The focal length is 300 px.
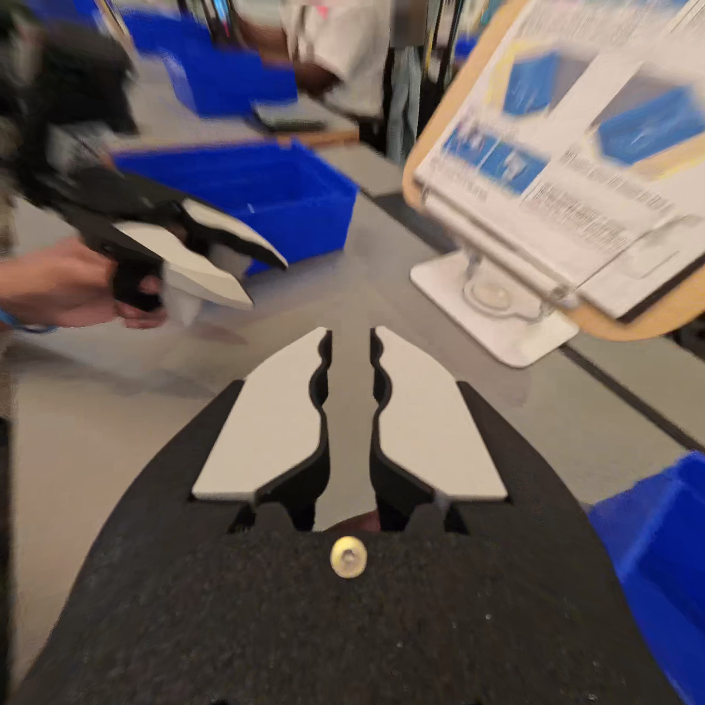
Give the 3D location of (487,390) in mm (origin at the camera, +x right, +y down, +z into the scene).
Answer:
(161, 45, 352)

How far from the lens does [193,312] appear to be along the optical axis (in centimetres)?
21.5

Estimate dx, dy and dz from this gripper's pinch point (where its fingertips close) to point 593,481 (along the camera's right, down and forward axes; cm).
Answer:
(24.1, 13.8, 15.3)

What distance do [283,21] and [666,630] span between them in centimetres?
174.9

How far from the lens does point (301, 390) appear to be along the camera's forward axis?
9.0cm

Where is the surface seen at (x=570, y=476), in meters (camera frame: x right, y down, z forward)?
(0.219, 0.124, 0.297)

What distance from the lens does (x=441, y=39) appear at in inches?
37.27

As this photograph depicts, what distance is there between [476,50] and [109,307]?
46.8 centimetres

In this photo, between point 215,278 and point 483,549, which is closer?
point 483,549

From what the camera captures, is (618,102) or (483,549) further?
(618,102)

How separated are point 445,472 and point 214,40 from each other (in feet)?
4.554

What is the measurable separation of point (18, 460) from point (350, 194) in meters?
0.474

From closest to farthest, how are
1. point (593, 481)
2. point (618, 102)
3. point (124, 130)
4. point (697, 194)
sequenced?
1. point (697, 194)
2. point (618, 102)
3. point (593, 481)
4. point (124, 130)

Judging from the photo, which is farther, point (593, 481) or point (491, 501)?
point (593, 481)

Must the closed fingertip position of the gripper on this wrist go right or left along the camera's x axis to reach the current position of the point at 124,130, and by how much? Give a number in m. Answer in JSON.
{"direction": "left", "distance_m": 0.495}

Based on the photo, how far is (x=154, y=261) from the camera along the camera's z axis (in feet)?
0.604

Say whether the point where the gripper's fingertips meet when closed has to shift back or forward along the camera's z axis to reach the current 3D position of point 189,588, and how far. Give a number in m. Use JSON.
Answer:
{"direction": "back", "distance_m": 0.098}

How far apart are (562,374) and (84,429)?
532mm

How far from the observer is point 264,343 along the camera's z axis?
0.362 meters

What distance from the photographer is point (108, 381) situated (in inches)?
12.13

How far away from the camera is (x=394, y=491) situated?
0.233 feet

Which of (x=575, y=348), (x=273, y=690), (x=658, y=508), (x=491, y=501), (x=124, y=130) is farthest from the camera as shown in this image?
(x=124, y=130)

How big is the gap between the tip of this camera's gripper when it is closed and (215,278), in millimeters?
113

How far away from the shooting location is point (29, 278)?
0.216 m

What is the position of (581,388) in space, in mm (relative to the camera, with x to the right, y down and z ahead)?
(285, 45, 369)

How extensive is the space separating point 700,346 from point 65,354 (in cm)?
234.4

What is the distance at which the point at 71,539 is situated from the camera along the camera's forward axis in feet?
0.738
